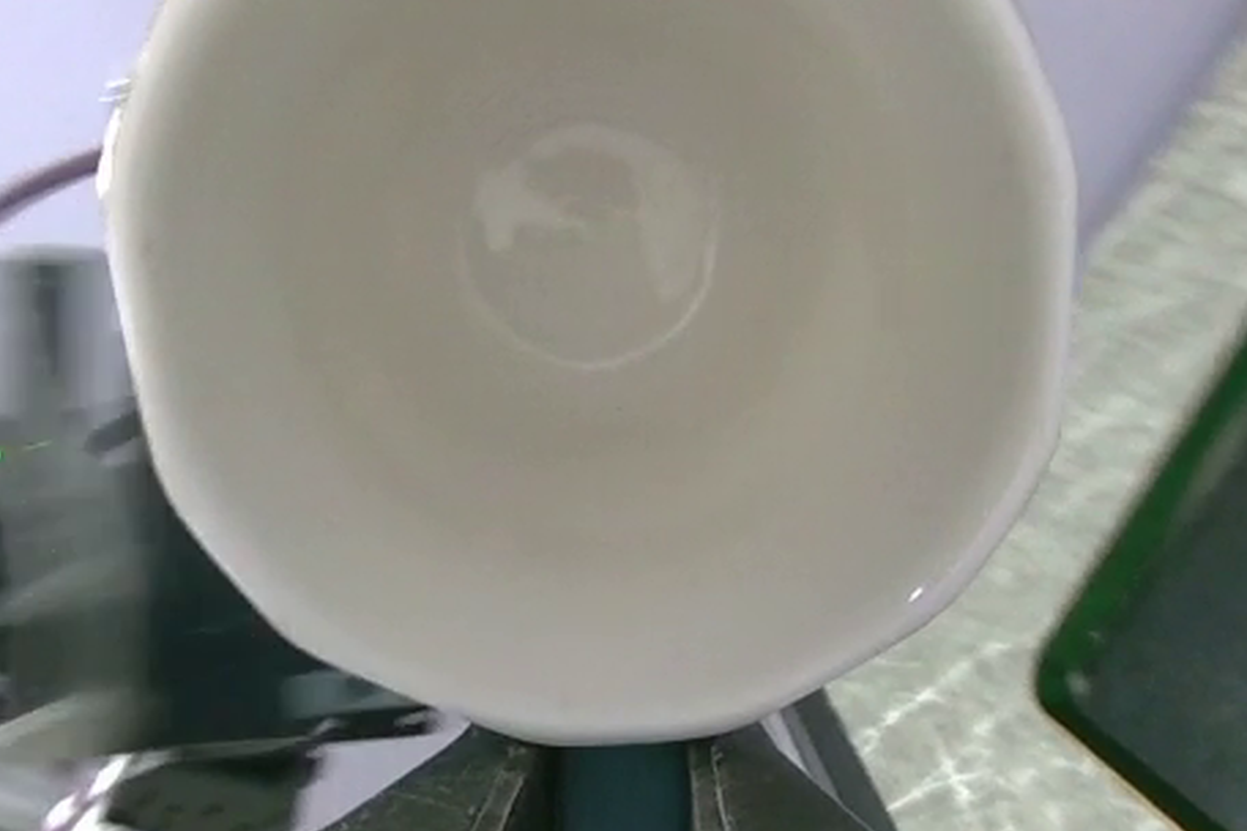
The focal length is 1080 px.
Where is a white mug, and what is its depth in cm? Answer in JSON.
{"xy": [594, 250], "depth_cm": 11.2}
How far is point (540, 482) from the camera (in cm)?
11.1
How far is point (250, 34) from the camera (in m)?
0.089
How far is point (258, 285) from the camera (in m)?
0.098
